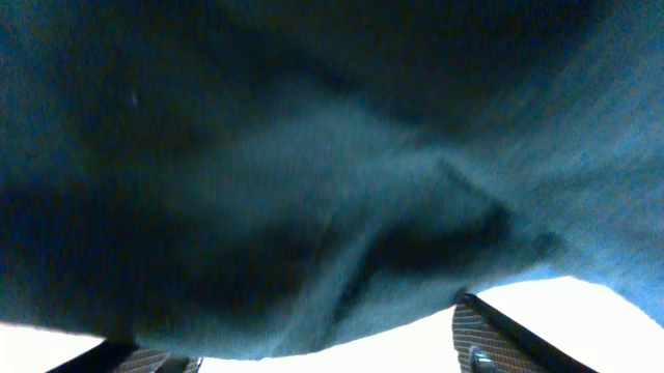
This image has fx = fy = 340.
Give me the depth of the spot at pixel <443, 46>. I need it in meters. 0.077 meters
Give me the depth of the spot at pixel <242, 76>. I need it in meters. 0.072 meters
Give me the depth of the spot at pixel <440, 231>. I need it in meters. 0.102 meters
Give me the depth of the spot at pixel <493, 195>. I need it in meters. 0.101 meters
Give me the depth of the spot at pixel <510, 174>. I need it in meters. 0.097 meters
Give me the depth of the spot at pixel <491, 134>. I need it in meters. 0.090 meters
